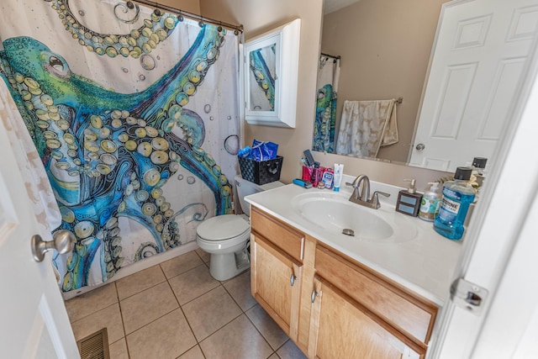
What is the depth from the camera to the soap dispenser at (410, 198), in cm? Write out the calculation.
Edges: (413, 179), (405, 214)
Actual size parallel to the image plane ≈ 16.1 cm
Apparent size = √((413 - 405)² + (214 - 179)²) = 36 px
Focal length ≈ 220 px
Depth = focal length · actual size / apparent size = 220 · 16.1 / 36 = 98.4 cm
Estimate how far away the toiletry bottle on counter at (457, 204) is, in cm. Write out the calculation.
Edges: (465, 166), (446, 238)
Actual size parallel to the image plane ≈ 26.9 cm
Apparent size = √((465 - 446)² + (238 - 166)²) = 74 px
Depth = focal length · actual size / apparent size = 220 · 26.9 / 74 = 80.0 cm
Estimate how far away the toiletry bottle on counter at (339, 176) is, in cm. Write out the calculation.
Edges: (339, 163), (337, 191)
Actual size parallel to the image plane ≈ 15.8 cm
Apparent size = √((339 - 337)² + (191 - 163)²) = 28 px
Depth = focal length · actual size / apparent size = 220 · 15.8 / 28 = 124.1 cm
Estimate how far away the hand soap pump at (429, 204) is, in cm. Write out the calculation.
Edges: (434, 182), (426, 220)
Actual size parallel to the image plane ≈ 16.5 cm
Apparent size = √((434 - 426)² + (220 - 182)²) = 39 px
Depth = focal length · actual size / apparent size = 220 · 16.5 / 39 = 93.1 cm
